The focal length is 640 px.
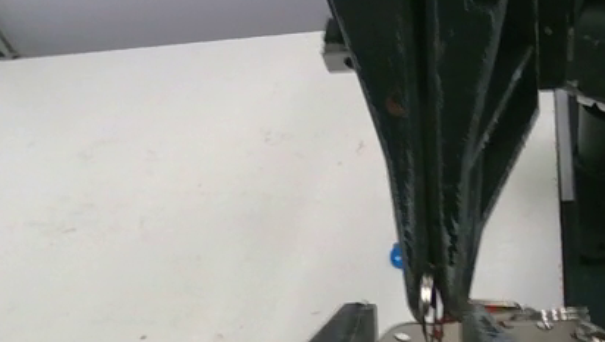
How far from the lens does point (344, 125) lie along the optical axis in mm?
586

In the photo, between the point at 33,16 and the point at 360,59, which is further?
the point at 33,16

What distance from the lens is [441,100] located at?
0.147 meters

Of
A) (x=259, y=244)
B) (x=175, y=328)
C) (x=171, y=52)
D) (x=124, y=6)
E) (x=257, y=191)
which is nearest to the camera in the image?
(x=175, y=328)

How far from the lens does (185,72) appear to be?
730 millimetres

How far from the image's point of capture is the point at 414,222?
0.498ft

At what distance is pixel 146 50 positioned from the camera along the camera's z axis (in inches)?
31.11

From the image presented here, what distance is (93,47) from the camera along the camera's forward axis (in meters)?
0.916

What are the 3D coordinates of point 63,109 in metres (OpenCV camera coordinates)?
(-0.246, -0.062, 0.739)

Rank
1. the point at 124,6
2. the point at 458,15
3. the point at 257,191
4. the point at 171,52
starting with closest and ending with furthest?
the point at 458,15 → the point at 257,191 → the point at 171,52 → the point at 124,6

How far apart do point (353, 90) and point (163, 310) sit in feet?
0.893

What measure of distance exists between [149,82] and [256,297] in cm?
34.9

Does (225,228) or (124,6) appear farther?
(124,6)

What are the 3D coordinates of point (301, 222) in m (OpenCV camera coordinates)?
(0.001, 0.041, 0.510)

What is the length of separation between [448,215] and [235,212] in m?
0.403

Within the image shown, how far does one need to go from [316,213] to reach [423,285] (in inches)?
14.18

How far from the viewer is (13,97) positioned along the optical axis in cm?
78.7

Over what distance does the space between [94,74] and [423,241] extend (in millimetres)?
690

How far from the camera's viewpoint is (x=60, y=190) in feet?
2.065

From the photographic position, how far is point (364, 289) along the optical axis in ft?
1.454

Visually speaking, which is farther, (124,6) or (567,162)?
(124,6)

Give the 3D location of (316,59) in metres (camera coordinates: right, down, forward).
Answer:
(0.018, -0.114, 0.683)

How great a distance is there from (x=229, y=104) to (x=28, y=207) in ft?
0.666
